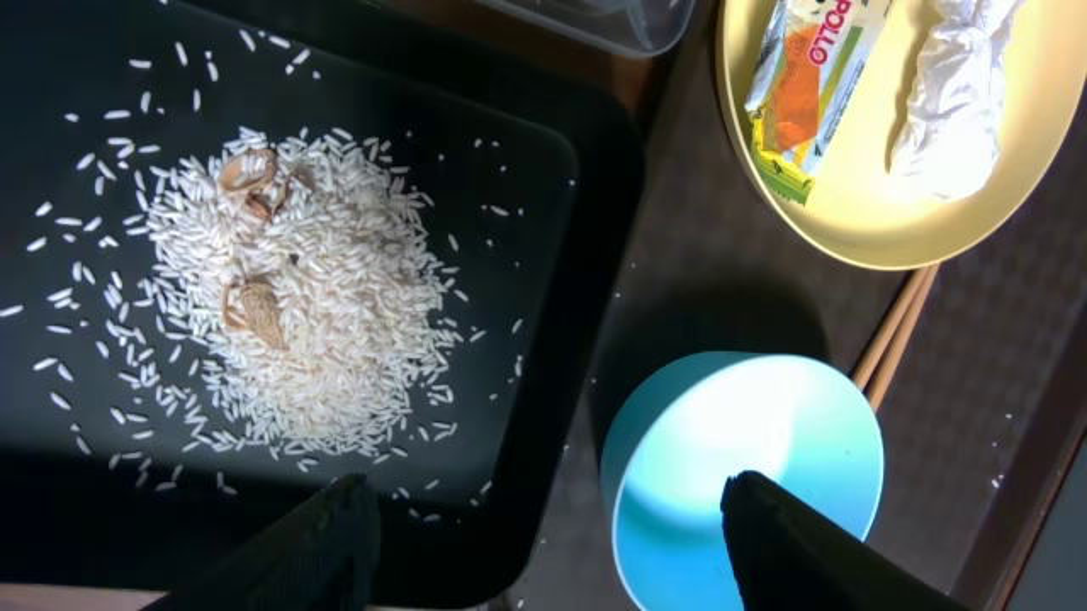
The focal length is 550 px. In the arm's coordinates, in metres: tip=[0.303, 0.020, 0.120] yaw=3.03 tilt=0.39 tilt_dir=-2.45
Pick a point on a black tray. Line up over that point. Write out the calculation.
Black tray: pixel (95, 533)
Where the gripper would land: (454, 335)
Error right in the image ≈ -0.119 m
Error up in the image ≈ -0.057 m
Image right, in the arm's axes = (cos(yaw), sin(yaw)) = (cos(3.03), sin(3.03)) = (-0.994, 0.111)
Image up, in the arm's axes = (-sin(yaw), cos(yaw)) = (-0.111, -0.994)
Move = error right × image right + error up × image up = -0.119 × (-0.994, 0.111) + (-0.057) × (-0.111, -0.994) = (0.125, 0.043) m
New position = tip + move = (0.303, 0.020) + (0.125, 0.043) = (0.428, 0.063) m
Length of the move = √(0.125² + 0.043²) = 0.132 m
Lined up to begin with (within 0.02 m)? 0.132 ≥ 0.02, so no
